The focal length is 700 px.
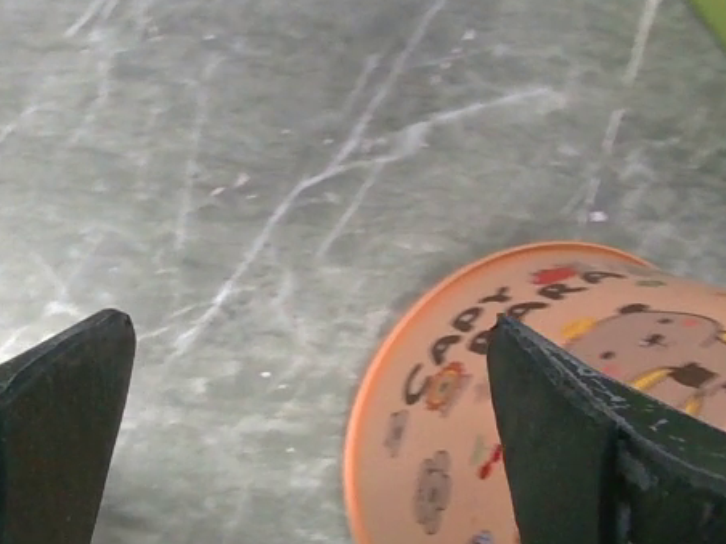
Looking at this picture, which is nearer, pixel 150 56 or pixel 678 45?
pixel 150 56

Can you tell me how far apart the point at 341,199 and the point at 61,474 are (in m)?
0.265

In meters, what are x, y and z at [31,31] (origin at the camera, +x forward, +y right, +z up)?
(0.313, -0.155, 0.113)

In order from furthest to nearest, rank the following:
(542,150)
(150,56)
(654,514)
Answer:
(542,150)
(150,56)
(654,514)

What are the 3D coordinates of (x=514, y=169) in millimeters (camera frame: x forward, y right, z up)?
(387, 84, 58)

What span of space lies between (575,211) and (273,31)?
0.196 m

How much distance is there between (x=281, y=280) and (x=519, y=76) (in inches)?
6.74

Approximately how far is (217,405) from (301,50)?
18.8 centimetres

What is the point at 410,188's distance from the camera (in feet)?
1.223

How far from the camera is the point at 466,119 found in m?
0.375

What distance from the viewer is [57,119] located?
1.053 ft

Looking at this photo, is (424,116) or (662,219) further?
(662,219)

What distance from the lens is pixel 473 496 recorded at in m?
0.262

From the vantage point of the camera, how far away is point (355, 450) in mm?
365

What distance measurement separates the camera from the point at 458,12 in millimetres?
366

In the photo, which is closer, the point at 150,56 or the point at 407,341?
the point at 150,56

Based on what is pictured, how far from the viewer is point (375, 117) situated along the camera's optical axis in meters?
0.362

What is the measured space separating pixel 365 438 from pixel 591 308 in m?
0.135

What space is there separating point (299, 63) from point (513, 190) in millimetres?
137

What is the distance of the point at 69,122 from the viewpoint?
0.323m

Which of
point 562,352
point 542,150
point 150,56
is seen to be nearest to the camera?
point 562,352

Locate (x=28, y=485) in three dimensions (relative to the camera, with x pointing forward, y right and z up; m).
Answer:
(0.098, -0.048, -0.031)

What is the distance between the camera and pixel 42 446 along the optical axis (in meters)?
0.103
